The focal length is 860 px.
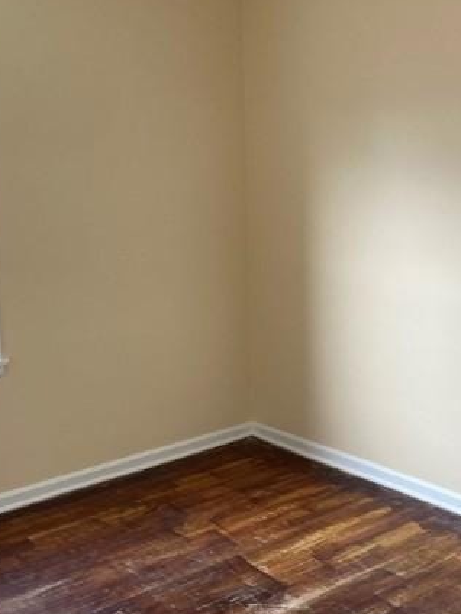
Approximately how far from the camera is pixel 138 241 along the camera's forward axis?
164 inches

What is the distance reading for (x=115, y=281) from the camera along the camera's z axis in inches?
162

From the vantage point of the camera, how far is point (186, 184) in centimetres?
431

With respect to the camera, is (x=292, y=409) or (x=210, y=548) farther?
(x=292, y=409)

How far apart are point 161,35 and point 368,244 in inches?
55.2

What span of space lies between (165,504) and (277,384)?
3.24ft

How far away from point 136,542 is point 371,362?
1.36 metres

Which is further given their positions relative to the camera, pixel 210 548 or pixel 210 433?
pixel 210 433

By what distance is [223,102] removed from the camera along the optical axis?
14.4ft

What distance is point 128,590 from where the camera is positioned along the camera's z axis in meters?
3.17

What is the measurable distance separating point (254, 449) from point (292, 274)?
0.97m

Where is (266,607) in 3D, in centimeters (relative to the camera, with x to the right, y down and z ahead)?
(13, 107, 301)

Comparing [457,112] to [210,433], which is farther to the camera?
[210,433]

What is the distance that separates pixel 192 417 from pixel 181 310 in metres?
0.58

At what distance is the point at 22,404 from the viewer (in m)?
3.90

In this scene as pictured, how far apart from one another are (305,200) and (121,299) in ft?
3.35

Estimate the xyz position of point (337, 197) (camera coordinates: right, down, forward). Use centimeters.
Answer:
(50, -51, 405)

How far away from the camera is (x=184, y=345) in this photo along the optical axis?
4.44 m

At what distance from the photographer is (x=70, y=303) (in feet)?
13.1

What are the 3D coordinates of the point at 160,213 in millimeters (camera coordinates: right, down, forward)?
(-346, -459, 4238)

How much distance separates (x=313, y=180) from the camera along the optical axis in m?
4.15
